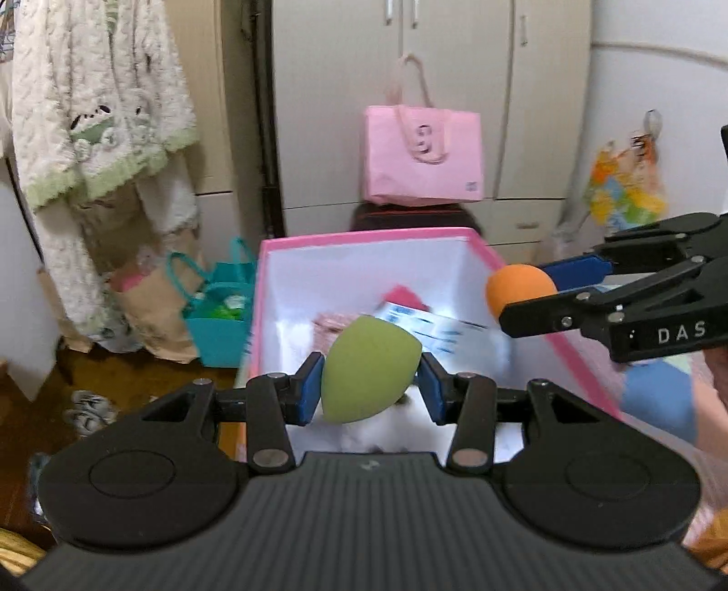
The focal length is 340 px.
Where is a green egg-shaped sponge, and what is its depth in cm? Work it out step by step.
Location: (372, 362)
Edge pixels: (349, 421), (387, 322)
Apparent size = sqrt((387 - 349)**2 + (421 - 322)**2) = 106 px
Real size ~ 4.6 cm
Distance from the camera = focal length * real size / apparent size = 340 * 4.6 / 106 = 14.8 cm
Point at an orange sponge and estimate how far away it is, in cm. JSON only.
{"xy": [512, 284], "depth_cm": 16.8}
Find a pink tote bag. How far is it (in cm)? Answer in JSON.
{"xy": [423, 157], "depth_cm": 83.9}
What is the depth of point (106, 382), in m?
0.96
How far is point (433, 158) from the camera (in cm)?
84.1
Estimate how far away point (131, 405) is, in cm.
90.7
